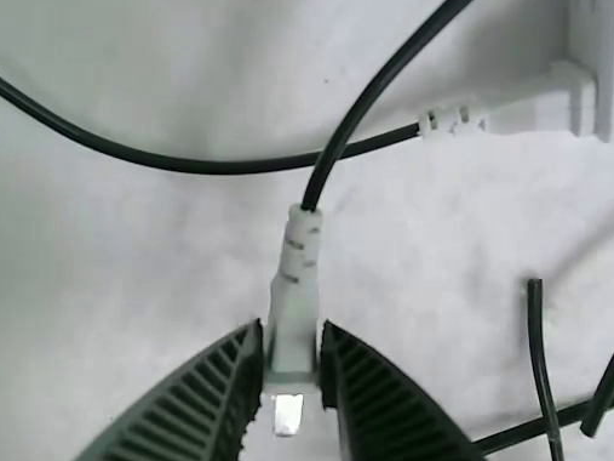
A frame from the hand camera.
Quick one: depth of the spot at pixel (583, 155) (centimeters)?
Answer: It's about 13.3cm away.
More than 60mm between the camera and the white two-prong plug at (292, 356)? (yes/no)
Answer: Yes
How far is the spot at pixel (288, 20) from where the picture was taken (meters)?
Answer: Close to 0.118m.
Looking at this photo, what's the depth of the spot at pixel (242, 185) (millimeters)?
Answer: Maybe 137mm.
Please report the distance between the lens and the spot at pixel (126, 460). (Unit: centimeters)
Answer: Roughly 8.1cm from the viewpoint.
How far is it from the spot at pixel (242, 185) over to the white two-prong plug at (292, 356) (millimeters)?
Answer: approx 45mm
